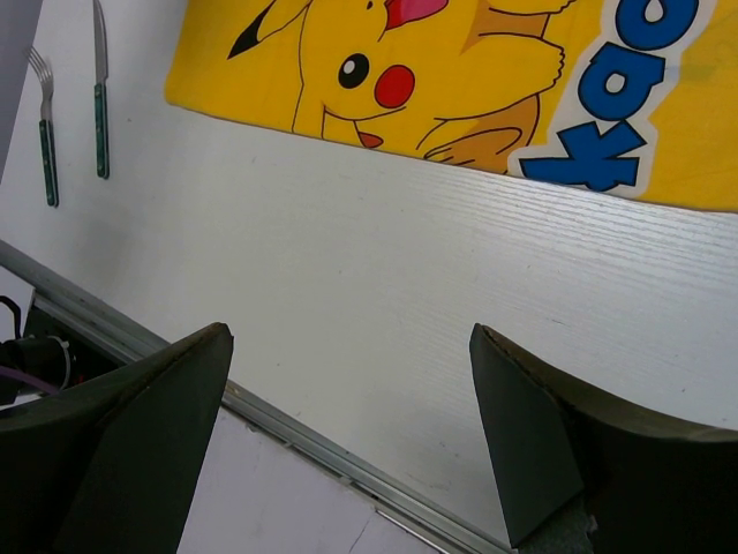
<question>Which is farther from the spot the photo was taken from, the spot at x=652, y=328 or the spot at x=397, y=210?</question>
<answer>the spot at x=397, y=210</answer>
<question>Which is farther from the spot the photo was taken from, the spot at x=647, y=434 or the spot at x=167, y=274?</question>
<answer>the spot at x=167, y=274</answer>
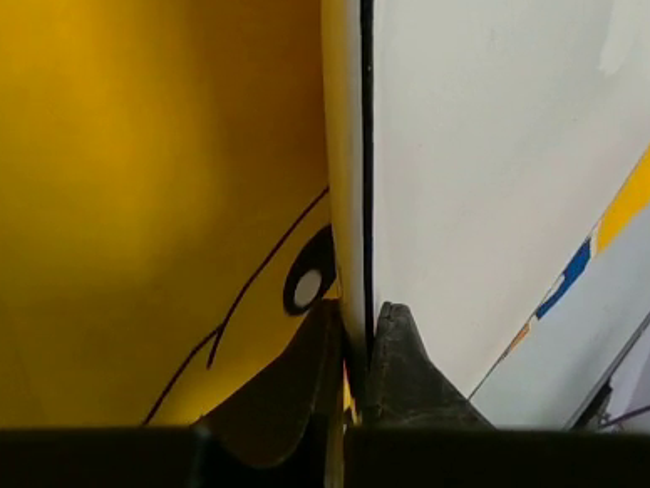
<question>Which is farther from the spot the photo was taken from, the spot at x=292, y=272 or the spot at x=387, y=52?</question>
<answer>the spot at x=292, y=272</answer>
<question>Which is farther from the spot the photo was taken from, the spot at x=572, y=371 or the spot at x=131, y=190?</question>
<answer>the spot at x=572, y=371</answer>
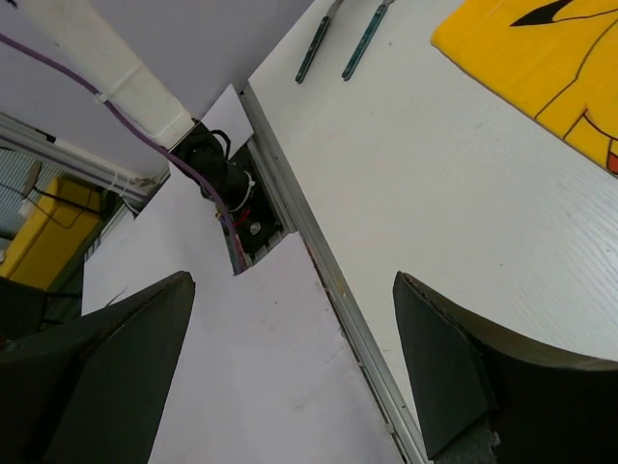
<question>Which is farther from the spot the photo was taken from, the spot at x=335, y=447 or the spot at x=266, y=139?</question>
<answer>the spot at x=266, y=139</answer>
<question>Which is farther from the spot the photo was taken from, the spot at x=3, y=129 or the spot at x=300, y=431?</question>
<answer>the spot at x=3, y=129</answer>
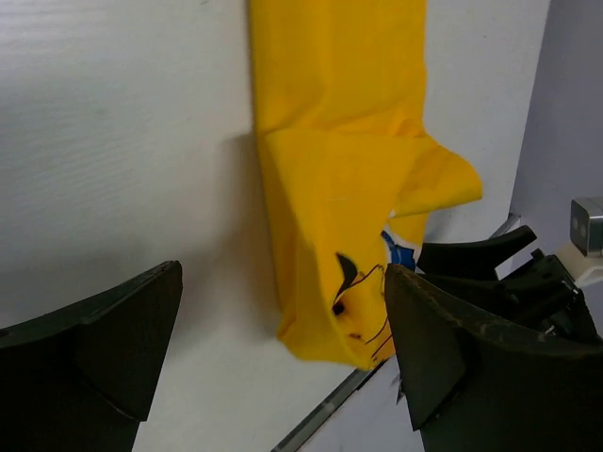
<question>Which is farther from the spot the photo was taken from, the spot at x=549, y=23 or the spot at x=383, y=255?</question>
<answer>the spot at x=549, y=23</answer>
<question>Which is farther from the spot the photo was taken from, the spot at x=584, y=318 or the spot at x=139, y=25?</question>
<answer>the spot at x=584, y=318</answer>
